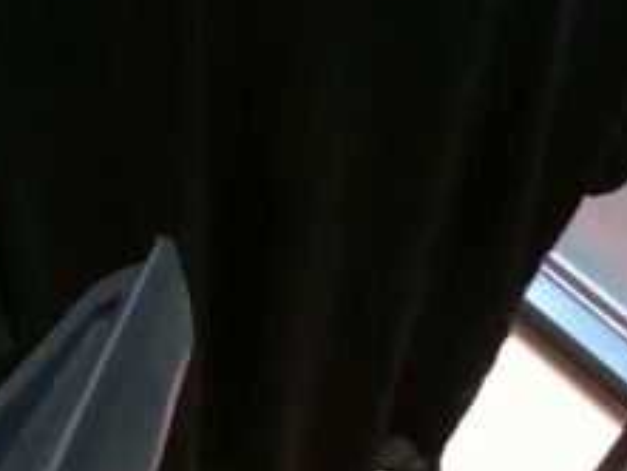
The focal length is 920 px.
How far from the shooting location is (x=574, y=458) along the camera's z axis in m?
1.384

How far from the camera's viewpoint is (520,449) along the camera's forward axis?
1388 mm

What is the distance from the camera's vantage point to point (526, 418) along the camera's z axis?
4.671 feet

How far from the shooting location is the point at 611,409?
144.0cm
